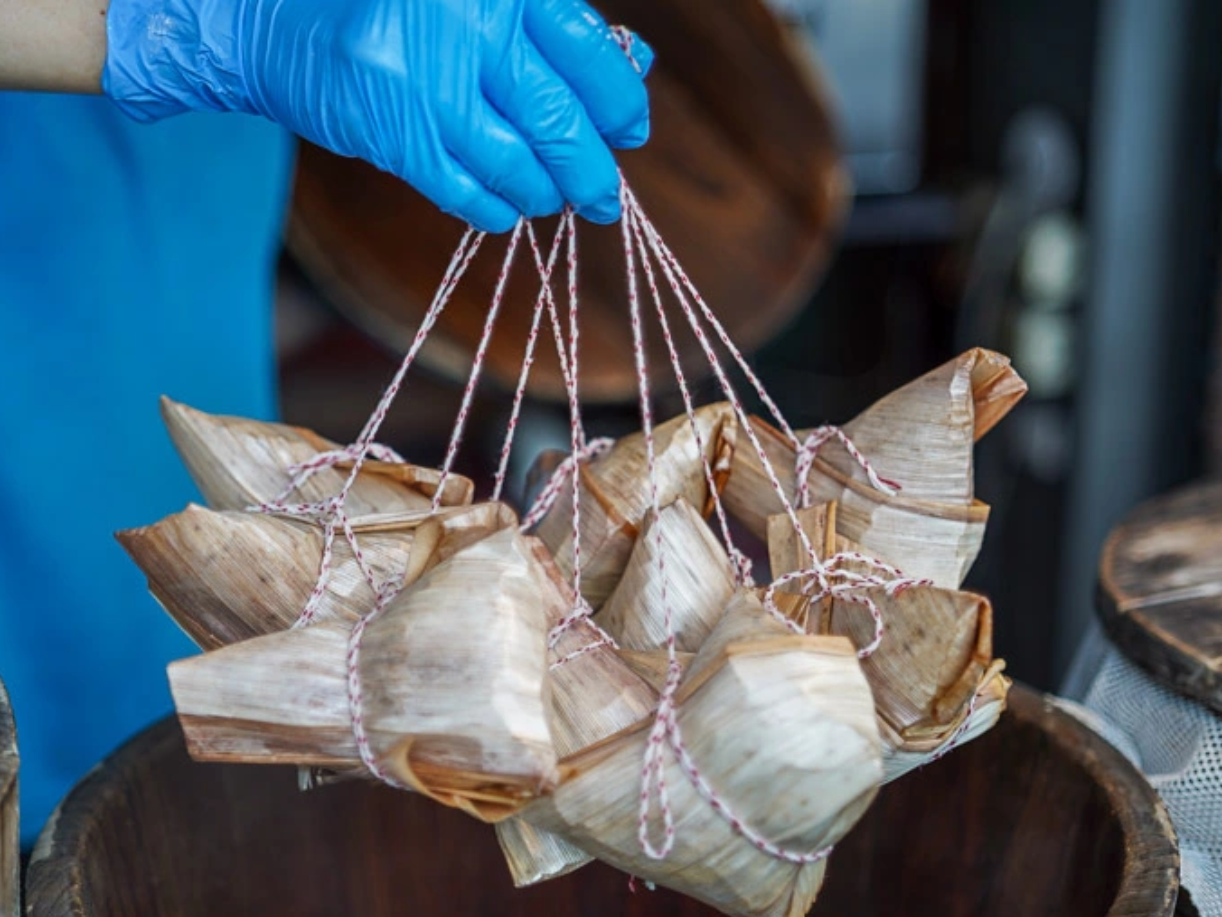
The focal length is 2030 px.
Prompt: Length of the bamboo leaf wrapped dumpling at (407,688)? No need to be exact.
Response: The estimate for the length of the bamboo leaf wrapped dumpling at (407,688) is 114 millimetres.

